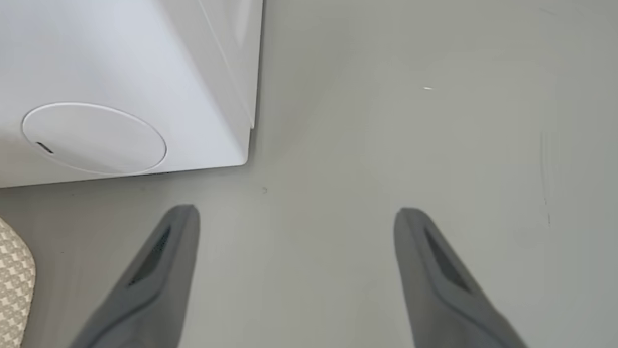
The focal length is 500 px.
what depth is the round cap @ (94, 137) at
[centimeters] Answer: Around 38.1 cm.
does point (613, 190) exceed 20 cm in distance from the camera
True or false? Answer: true
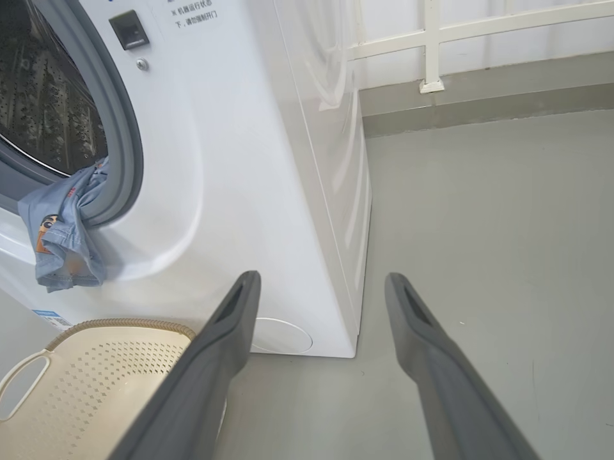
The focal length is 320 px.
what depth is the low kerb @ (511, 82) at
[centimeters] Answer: Around 81.8 cm.
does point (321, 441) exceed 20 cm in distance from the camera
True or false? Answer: true
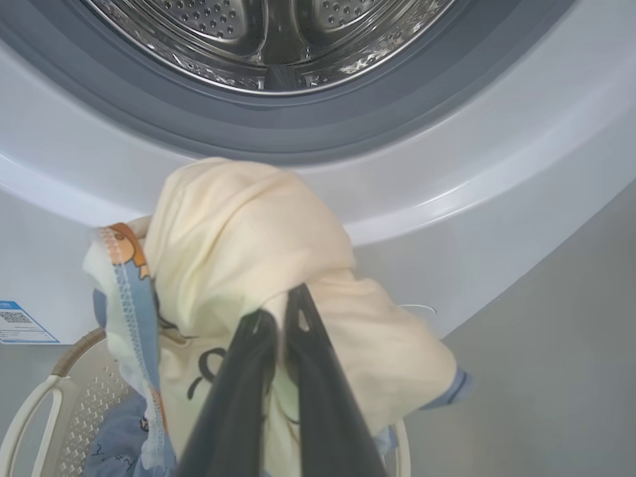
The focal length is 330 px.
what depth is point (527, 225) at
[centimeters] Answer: Around 29.3 cm.
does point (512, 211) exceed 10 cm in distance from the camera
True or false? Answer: true
